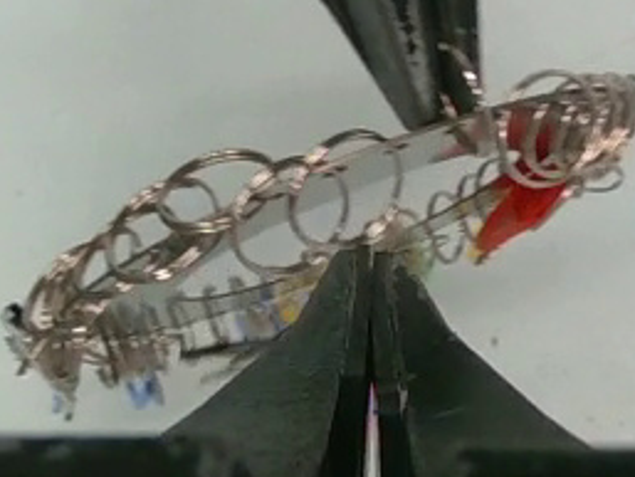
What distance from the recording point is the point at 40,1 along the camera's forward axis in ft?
1.417

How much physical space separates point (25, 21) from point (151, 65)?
0.189 ft

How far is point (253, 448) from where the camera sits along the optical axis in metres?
0.078

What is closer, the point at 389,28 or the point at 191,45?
the point at 389,28

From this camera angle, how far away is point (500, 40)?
483 millimetres

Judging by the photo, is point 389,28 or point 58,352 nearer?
point 389,28

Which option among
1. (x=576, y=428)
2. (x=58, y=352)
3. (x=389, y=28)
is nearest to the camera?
(x=389, y=28)

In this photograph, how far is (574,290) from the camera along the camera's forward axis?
18.01 inches

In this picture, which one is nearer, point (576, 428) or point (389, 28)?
point (389, 28)

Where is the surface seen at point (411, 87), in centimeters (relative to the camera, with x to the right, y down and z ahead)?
(1.6, -2.6, 16.6)

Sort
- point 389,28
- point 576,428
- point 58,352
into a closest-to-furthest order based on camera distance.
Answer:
point 389,28 → point 58,352 → point 576,428

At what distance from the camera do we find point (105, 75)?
0.431 meters

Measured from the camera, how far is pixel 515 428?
82 mm

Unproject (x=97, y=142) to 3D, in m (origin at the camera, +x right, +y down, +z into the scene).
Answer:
(-0.095, -0.042, 0.423)

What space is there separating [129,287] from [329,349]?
100mm

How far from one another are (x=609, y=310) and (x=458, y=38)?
0.328 metres

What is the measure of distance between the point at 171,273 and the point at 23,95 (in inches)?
10.44

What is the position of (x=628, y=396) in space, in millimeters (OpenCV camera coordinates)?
(146, 74, 450)

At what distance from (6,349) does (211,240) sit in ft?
0.803

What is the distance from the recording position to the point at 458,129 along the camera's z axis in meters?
0.176

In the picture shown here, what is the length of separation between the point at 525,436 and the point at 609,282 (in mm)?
402

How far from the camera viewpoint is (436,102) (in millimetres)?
171

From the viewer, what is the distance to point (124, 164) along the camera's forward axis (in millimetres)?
423
